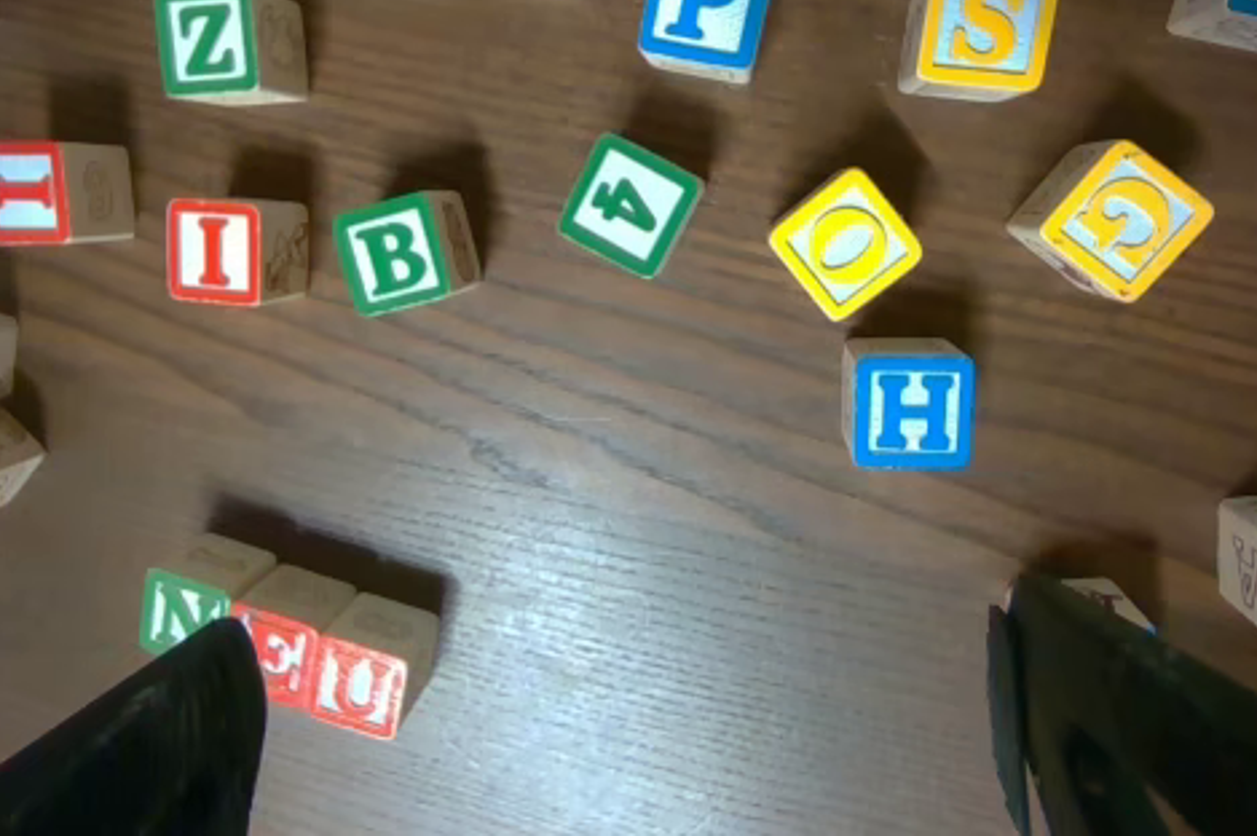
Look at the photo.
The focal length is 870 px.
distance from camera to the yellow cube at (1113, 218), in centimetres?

21.4 cm

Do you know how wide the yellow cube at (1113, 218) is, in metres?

0.037 m

